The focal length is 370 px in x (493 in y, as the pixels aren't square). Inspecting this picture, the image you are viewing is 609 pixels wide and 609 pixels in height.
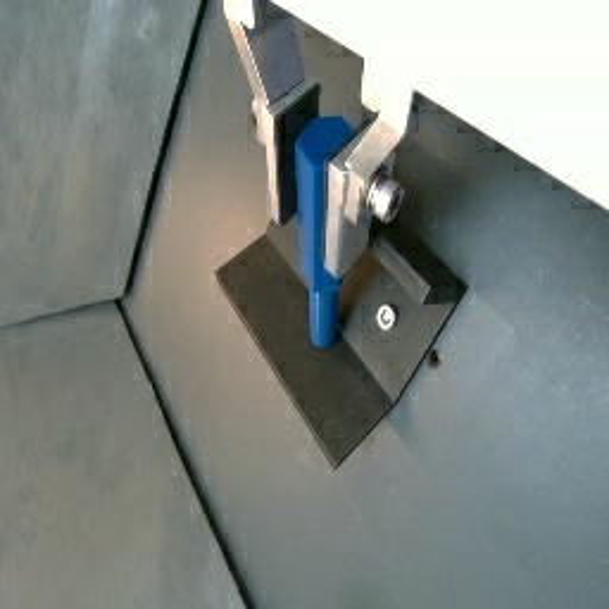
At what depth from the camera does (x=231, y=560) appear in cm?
29.5

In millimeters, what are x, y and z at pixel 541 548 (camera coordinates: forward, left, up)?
(159, -105, -79)

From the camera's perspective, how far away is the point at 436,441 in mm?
187

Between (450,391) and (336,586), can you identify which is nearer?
(450,391)

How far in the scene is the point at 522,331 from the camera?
162mm

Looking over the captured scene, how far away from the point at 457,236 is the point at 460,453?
7.9 centimetres

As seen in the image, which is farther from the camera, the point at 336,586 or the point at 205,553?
the point at 205,553

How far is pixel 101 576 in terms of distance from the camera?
29.3 centimetres

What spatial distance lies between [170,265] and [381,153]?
273 millimetres

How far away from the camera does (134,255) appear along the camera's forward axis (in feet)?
1.270

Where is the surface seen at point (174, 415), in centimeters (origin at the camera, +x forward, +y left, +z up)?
(34.4, 11.4, -7.7)

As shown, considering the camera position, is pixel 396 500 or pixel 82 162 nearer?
pixel 396 500

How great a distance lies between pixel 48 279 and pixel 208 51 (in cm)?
24.9

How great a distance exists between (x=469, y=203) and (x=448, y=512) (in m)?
0.115

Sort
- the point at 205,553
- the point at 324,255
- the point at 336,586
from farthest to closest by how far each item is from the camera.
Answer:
the point at 205,553, the point at 336,586, the point at 324,255

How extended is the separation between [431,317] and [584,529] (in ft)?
0.286

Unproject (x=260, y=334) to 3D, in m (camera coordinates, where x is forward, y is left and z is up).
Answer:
(0.216, 0.022, -0.013)

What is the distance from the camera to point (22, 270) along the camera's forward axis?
0.386 m

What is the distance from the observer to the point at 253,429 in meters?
0.275

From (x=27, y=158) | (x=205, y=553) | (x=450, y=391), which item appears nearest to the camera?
(x=450, y=391)

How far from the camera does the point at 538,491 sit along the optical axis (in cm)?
15.9

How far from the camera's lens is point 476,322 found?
0.572 ft

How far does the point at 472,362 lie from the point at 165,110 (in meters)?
0.290
